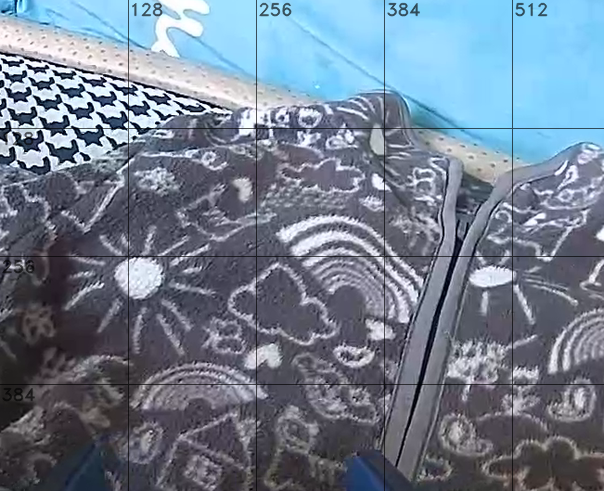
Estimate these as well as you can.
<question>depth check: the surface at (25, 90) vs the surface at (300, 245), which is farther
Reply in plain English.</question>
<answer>The surface at (25, 90) is further.</answer>
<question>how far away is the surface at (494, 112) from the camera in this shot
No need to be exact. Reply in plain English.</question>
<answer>The depth is 398 mm.</answer>
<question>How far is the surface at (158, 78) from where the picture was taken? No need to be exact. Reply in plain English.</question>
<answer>Its depth is about 426 mm.</answer>
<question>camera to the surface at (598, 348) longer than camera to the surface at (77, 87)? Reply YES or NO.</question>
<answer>NO</answer>
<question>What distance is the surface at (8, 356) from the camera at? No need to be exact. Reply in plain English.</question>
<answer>Close to 211 mm.</answer>
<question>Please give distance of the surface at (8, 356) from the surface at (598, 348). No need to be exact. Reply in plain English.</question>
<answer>Around 210 mm, point to point.</answer>
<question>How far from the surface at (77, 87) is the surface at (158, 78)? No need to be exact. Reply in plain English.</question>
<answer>My estimate is 52 mm.</answer>
